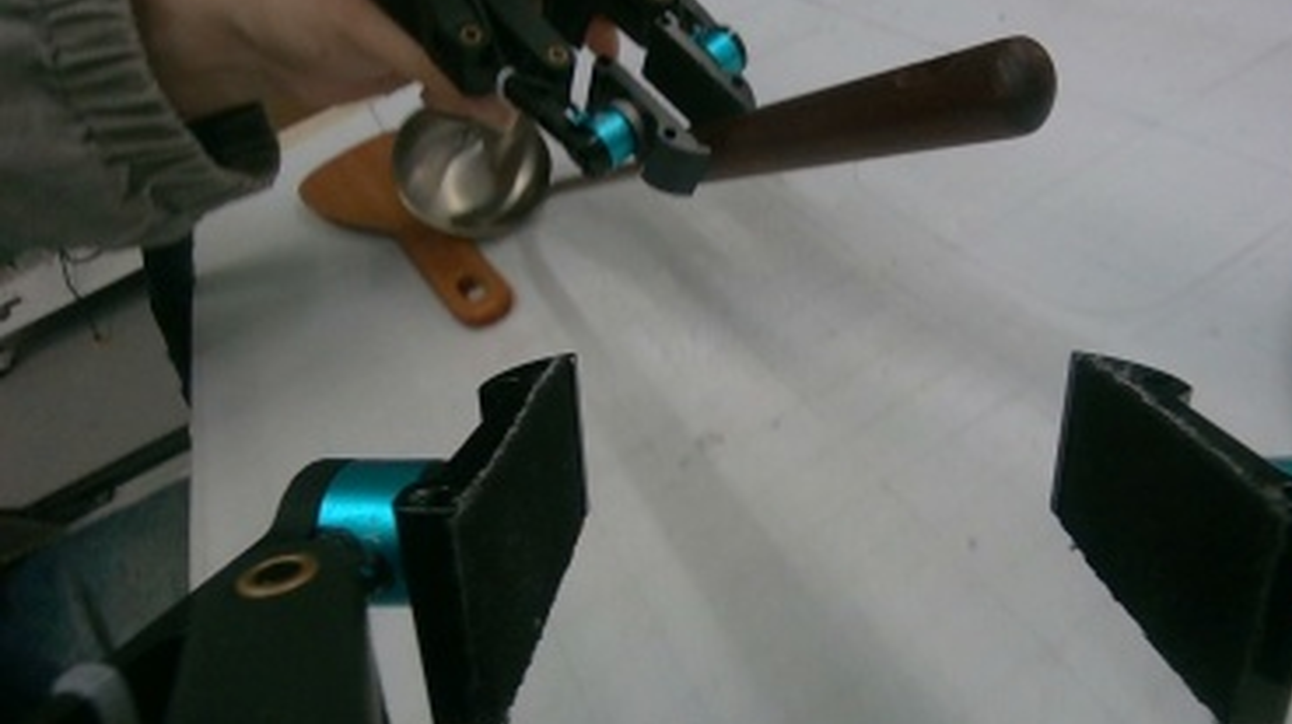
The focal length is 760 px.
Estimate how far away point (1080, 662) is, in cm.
16.4
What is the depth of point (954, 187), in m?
0.292
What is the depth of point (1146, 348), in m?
0.217
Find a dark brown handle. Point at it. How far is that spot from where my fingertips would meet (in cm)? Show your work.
Where the fingertips would meet: at (803, 420), depth ≈ 11.2 cm
Dark brown handle: at (971, 96), depth ≈ 14.7 cm
Forward = object depth − fingertip depth = 14.7 − 11.2 = 3.5 cm
Right of the fingertips ≈ 3.5 cm
Down from the fingertips ≈ -6.1 cm
Straight-line distance = √(forward² + right² + down²) = √(3.5² + 3.5² + (-6.1)²) = 7.9 cm
